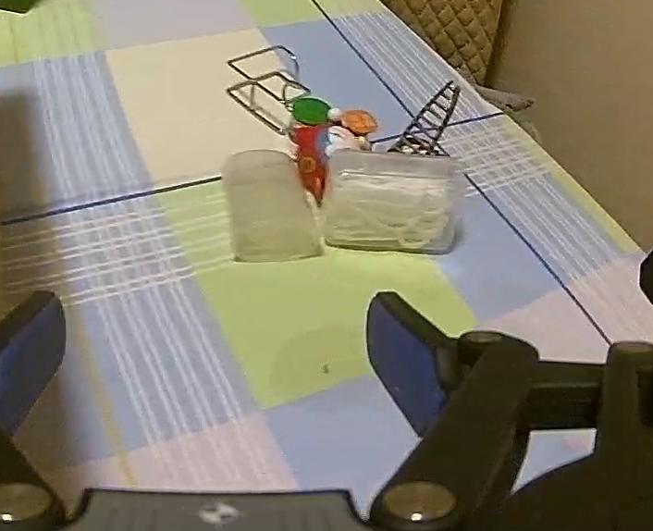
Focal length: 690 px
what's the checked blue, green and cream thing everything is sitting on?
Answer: a tablecloth
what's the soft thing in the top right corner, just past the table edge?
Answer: a brown quilted chair or cushion
From this vantage point, how far off is the surface at (96, 49), in mm? No need to be exact.
Answer: About 539 mm
If you stretched a string from the surface at (530, 208) straight to the dark metal tower model at (431, 127), how long would it be, in mm? No need to be exact.
Answer: About 108 mm
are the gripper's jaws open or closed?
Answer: open
